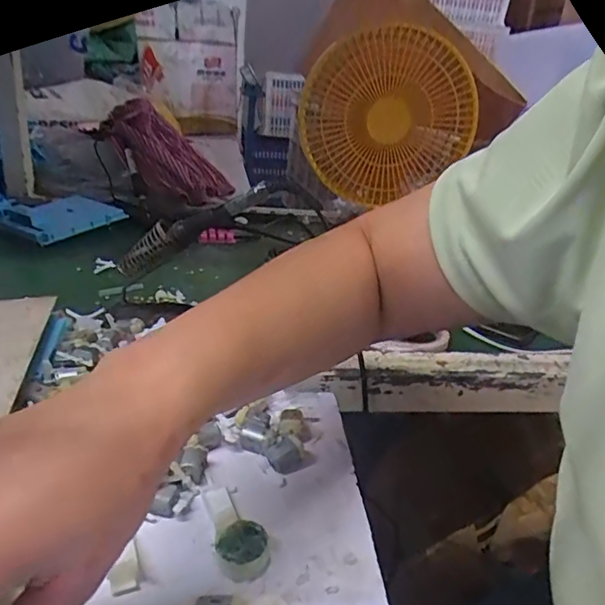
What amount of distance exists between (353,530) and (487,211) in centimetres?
22.7

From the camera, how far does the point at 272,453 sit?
1.330 feet

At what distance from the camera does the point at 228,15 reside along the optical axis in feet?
5.923

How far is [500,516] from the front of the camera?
67.0 centimetres

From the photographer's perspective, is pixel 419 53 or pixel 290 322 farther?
pixel 419 53

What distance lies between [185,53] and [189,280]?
3.767 ft

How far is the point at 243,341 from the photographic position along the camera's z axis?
0.844 feet

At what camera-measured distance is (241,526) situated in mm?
341

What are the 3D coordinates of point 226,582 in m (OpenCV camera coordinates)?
(-0.045, 0.167, 0.319)

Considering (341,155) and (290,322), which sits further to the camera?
(341,155)

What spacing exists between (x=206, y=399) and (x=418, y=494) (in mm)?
608

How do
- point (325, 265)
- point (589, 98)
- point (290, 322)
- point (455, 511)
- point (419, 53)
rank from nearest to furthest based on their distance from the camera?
point (589, 98), point (290, 322), point (325, 265), point (419, 53), point (455, 511)

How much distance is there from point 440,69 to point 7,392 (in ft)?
1.862

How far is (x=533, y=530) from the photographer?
0.629m

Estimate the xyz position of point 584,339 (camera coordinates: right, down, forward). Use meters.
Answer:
(0.123, 0.016, 0.234)

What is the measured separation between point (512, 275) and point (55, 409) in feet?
0.716

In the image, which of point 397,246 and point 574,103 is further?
point 397,246

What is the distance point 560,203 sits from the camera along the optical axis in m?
0.239

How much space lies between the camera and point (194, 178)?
0.977 meters

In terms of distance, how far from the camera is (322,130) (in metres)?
0.659

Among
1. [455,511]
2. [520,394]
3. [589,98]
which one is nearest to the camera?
[589,98]

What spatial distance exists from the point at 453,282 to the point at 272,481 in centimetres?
20.1

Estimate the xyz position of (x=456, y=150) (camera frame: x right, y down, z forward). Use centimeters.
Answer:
(19.5, -19.2, 68.1)
